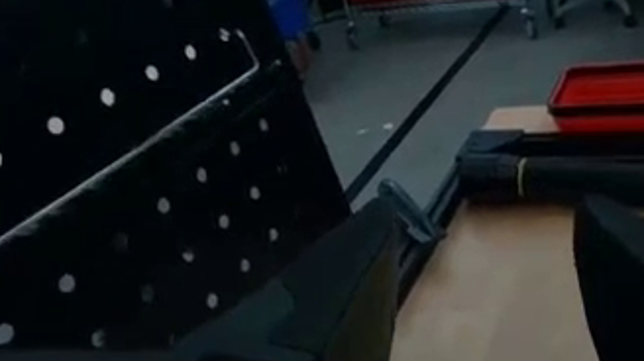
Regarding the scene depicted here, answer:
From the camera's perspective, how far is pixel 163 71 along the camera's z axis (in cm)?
36.3

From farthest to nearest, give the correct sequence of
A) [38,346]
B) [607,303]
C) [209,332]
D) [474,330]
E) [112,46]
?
[474,330]
[112,46]
[38,346]
[607,303]
[209,332]

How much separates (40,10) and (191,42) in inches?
3.50

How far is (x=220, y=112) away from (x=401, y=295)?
0.719ft

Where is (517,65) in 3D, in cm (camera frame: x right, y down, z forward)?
(95.2, -55.9, 297.2)

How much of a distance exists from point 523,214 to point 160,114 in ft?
1.130

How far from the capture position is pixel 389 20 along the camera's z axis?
13.388 feet

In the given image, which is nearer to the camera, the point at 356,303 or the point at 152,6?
the point at 356,303

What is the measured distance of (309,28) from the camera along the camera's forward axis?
11.782ft

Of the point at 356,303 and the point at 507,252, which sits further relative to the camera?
the point at 507,252

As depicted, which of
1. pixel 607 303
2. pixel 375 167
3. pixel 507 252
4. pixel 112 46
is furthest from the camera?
pixel 375 167

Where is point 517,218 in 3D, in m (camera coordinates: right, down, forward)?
(0.177, 0.035, 0.561)

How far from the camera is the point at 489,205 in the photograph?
59.3cm

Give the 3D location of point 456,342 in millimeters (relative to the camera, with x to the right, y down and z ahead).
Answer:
(97, 116, 460)

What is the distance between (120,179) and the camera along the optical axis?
1.112 feet

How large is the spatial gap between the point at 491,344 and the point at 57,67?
322mm

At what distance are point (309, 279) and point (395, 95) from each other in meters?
3.112

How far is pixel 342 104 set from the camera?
3.199 m

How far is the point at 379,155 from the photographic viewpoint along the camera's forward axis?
2557 mm

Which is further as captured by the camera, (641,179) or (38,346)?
(641,179)

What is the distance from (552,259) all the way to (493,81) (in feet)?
8.355

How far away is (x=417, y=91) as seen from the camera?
121.38 inches

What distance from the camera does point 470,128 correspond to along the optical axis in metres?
2.542
